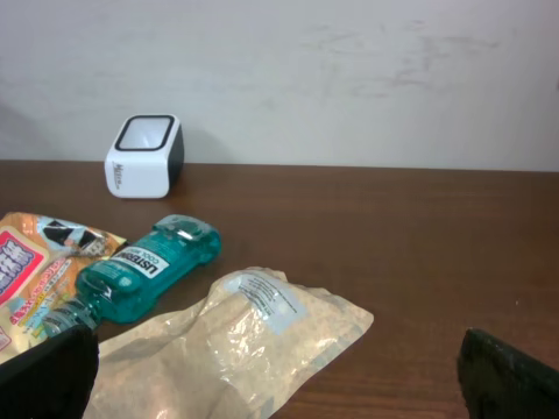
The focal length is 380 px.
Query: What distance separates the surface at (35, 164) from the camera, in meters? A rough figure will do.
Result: 0.67 meters from the camera.
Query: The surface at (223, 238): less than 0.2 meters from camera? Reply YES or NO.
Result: NO
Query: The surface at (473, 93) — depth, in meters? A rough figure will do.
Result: Roughly 0.54 meters.
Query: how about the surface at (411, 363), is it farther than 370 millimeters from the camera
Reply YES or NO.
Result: NO
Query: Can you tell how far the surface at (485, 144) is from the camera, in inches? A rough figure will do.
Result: Estimated at 23 inches.
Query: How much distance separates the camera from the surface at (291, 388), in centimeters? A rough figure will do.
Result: Close to 25 centimeters.
